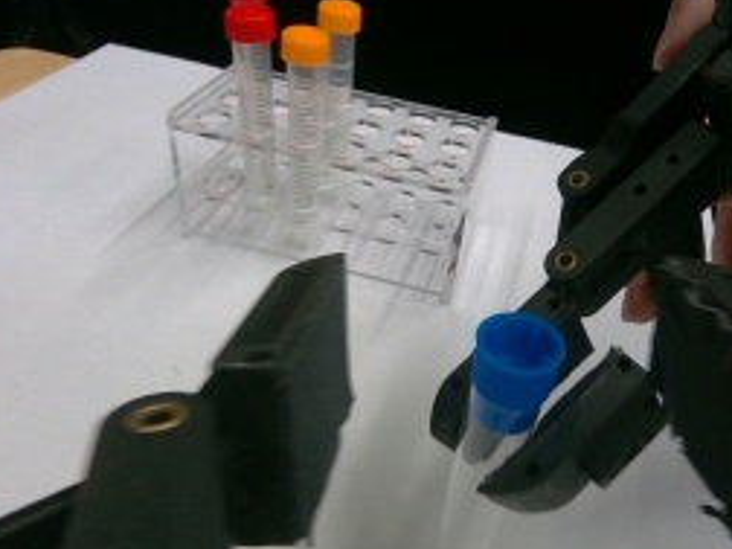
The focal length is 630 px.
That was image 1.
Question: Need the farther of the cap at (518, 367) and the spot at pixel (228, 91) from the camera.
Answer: The spot at pixel (228, 91).

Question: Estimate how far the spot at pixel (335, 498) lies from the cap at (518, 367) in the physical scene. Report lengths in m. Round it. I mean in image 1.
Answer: Approximately 0.16m.

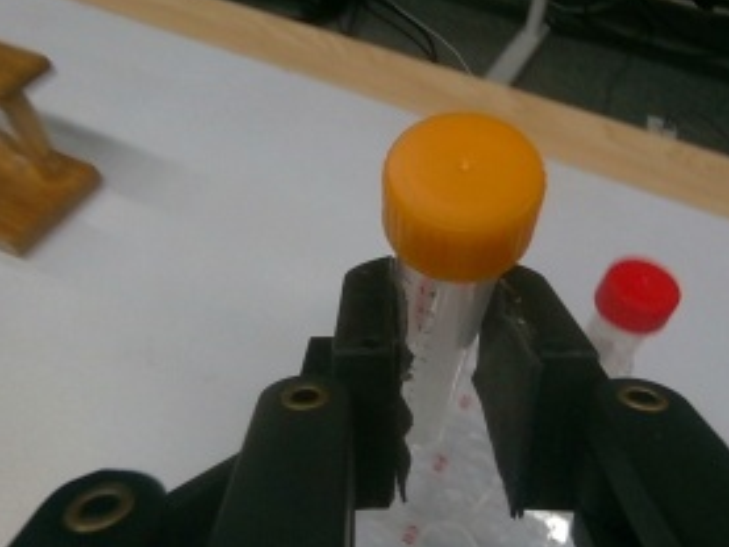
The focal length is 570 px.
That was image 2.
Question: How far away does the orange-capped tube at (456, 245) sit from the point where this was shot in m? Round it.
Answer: Approximately 0.06m.

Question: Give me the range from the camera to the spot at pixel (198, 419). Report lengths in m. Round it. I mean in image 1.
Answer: Approximately 0.07m.

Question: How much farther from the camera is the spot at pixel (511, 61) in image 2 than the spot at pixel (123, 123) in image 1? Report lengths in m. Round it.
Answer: 1.06m.

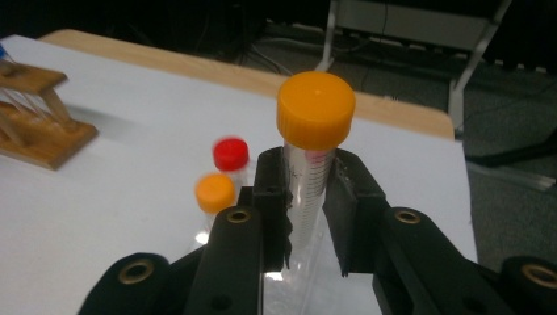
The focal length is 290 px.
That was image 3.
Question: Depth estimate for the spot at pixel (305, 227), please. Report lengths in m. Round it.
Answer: Approximately 0.11m.

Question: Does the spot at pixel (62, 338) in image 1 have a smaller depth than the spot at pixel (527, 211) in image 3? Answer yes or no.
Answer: Yes.

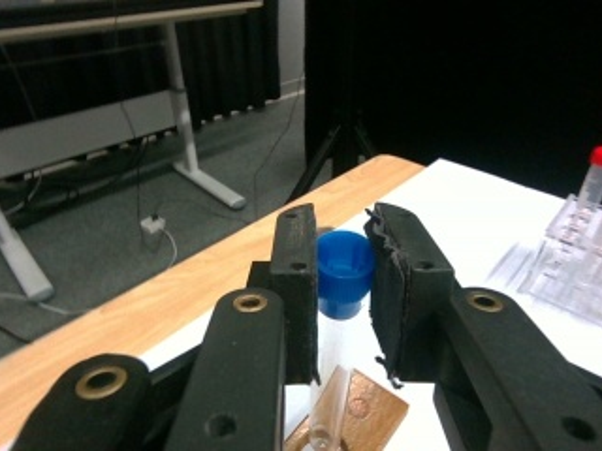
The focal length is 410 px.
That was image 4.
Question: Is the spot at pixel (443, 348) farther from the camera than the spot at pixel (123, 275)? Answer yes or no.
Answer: No.

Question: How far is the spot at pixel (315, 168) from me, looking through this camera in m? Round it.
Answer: Approximately 1.57m.

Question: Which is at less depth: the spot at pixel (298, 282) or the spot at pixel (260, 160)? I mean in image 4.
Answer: The spot at pixel (298, 282).

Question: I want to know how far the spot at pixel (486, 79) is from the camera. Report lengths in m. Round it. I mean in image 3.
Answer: Approximately 1.69m.

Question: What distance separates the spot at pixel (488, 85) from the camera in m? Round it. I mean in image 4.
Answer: Approximately 1.04m.

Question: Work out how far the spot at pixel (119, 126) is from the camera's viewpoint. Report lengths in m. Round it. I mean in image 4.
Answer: Approximately 1.59m.

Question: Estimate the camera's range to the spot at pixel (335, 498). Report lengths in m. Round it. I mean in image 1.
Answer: Approximately 0.25m.

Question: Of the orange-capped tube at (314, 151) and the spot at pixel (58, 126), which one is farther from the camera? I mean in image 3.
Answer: The spot at pixel (58, 126).

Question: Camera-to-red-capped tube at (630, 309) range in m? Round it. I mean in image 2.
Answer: Approximately 0.15m.

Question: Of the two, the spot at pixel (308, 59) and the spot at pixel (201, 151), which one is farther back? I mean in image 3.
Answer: The spot at pixel (308, 59).

